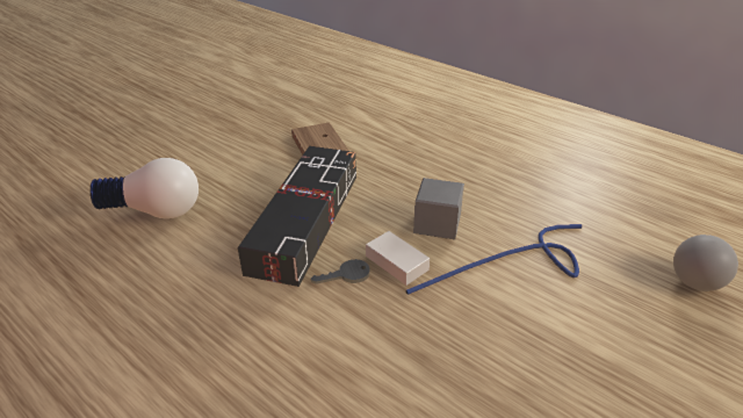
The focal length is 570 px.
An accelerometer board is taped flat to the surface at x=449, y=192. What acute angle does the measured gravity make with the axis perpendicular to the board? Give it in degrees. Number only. 0
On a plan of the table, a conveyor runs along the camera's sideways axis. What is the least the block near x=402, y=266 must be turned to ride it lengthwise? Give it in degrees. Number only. 48
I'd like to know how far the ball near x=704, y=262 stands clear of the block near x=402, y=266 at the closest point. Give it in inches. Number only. 7
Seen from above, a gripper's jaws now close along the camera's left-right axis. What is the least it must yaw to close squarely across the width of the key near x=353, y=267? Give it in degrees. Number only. 64
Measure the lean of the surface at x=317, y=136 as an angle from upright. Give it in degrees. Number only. 89
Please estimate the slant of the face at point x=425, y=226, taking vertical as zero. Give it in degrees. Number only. 0
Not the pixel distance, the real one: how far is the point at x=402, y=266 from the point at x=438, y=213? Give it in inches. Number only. 2
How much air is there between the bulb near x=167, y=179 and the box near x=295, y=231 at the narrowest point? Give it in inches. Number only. 3
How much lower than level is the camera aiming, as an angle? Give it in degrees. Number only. 36
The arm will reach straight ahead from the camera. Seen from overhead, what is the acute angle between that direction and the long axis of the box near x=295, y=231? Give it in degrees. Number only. 15
